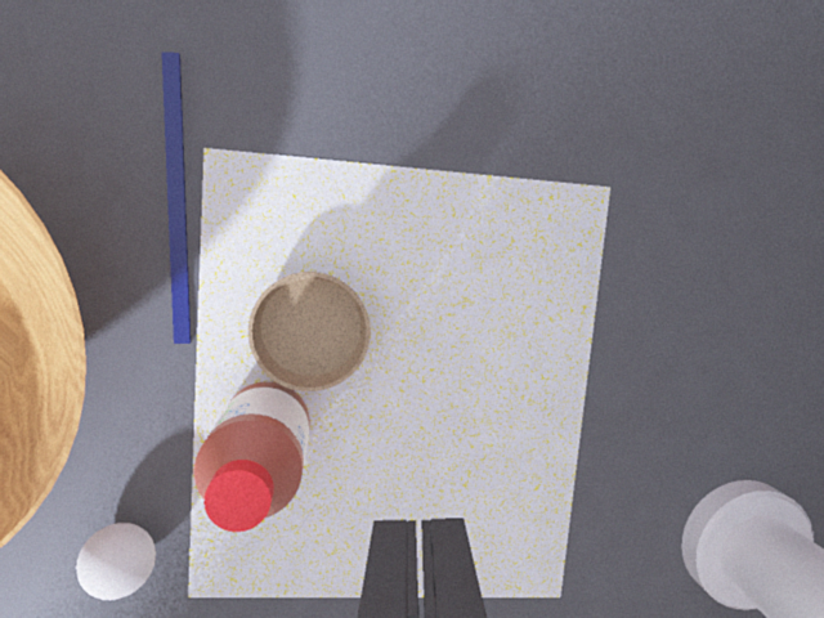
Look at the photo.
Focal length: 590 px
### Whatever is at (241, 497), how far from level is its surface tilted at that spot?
0°.

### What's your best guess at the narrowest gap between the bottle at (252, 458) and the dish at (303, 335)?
0.6cm.

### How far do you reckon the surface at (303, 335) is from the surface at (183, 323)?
7.3cm.

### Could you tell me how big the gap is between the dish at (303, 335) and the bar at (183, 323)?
4.0cm.

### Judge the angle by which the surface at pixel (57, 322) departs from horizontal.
49°.

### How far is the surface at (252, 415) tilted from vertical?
1°.

